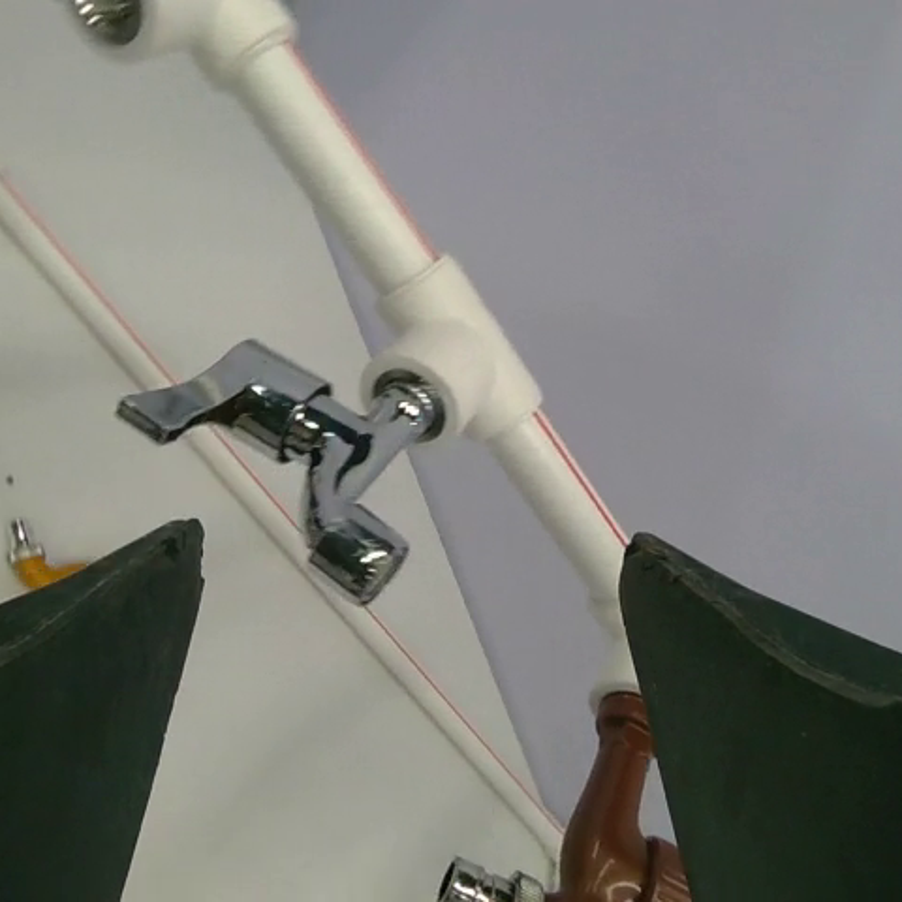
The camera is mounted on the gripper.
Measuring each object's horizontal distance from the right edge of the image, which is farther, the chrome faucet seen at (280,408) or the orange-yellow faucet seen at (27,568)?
the orange-yellow faucet
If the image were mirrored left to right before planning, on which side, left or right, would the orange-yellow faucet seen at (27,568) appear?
right
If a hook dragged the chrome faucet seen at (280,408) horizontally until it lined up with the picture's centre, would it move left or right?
right
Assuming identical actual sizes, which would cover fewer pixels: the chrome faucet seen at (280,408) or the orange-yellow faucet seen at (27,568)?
the orange-yellow faucet
